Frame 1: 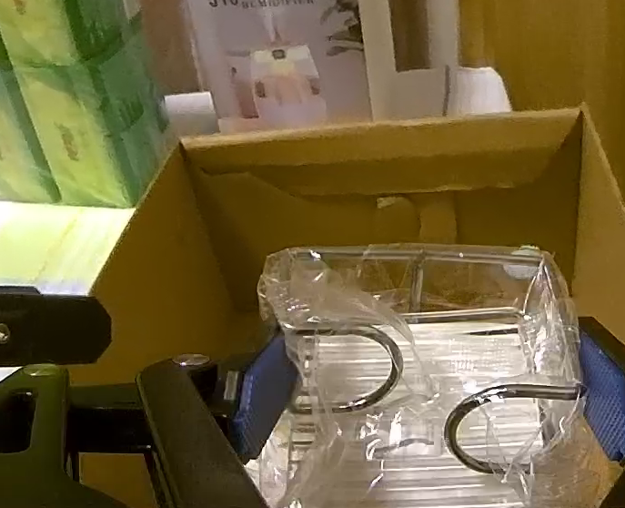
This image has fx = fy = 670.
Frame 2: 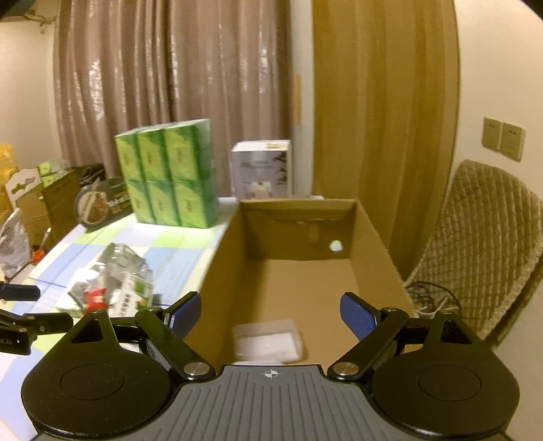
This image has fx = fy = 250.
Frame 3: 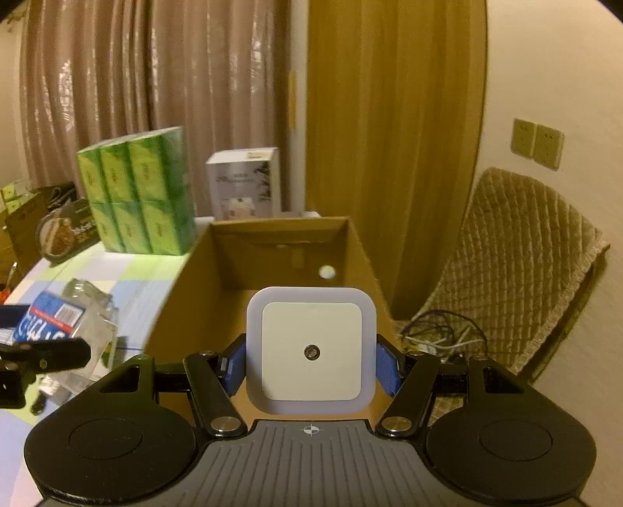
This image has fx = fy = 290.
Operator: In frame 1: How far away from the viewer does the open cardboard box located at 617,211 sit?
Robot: roughly 25.2 centimeters
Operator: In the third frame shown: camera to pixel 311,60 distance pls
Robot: roughly 54.8 centimeters
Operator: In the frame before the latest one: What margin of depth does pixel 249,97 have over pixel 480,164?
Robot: roughly 81.3 centimeters
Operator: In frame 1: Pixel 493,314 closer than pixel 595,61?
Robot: yes
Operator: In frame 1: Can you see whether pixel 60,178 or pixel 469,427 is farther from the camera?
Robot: pixel 60,178
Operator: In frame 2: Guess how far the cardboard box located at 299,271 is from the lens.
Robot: roughly 47.1 centimeters
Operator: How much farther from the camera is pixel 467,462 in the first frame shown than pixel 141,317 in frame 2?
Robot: 3.5 centimeters
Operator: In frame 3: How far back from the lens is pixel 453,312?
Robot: roughly 72.6 centimeters
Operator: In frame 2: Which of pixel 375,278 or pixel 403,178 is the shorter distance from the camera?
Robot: pixel 375,278
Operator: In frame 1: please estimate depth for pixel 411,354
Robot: roughly 13.7 centimeters
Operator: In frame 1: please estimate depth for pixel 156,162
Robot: roughly 56.0 centimeters
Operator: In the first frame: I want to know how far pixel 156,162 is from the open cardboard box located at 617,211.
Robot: roughly 40.3 centimeters
